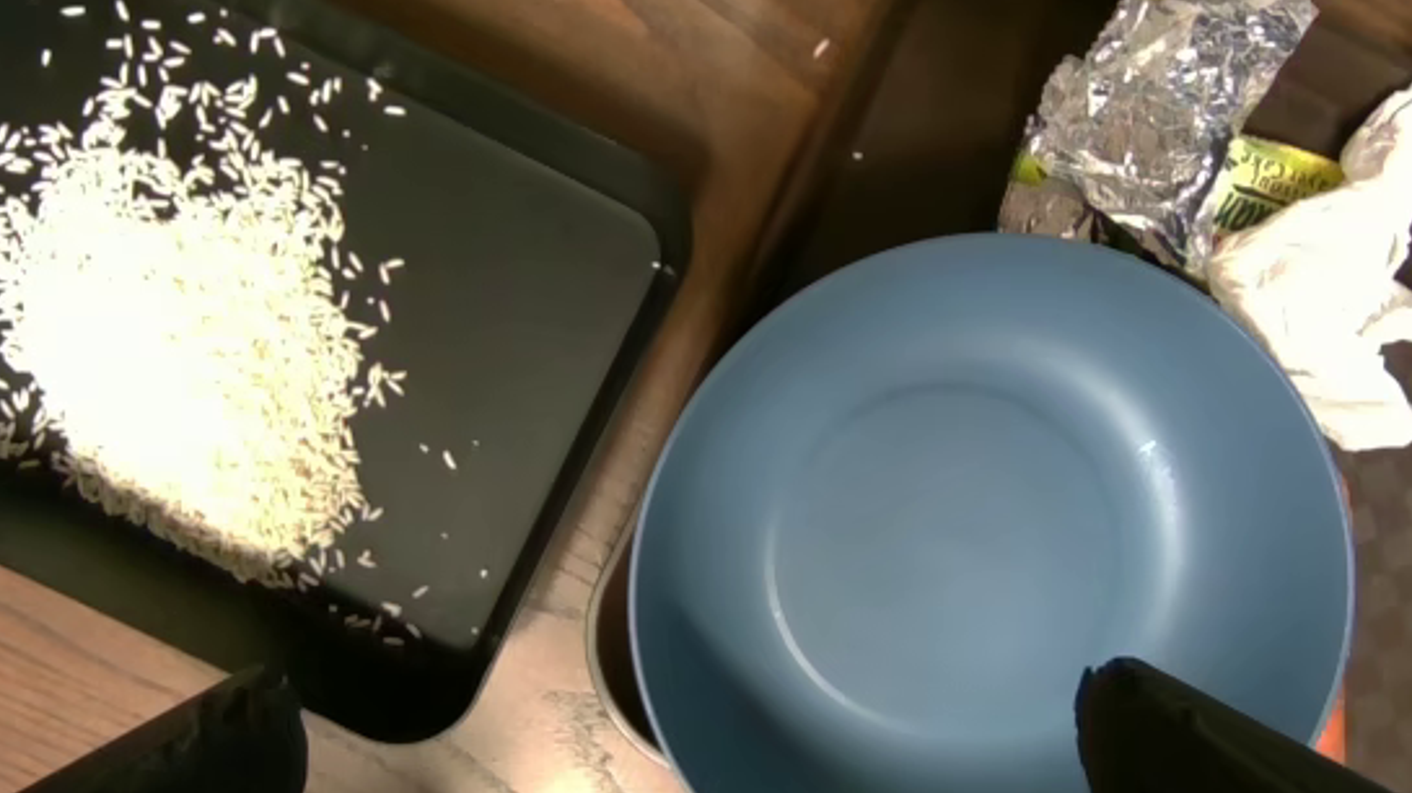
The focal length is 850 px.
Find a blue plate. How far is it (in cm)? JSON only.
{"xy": [993, 488], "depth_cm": 27.7}
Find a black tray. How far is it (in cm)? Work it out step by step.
Location: (532, 218)
Opposite edges: (52, 585), (325, 6)
Size in the image = √((325 - 52)² + (585 - 6)²) = 640 px
Real size ≈ 20.7 cm
Depth = focal length × real size / size in the image = 850 × 20.7 / 640 = 27.5 cm
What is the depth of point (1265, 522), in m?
0.247
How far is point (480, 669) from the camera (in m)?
0.280
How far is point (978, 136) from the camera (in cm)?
27.4
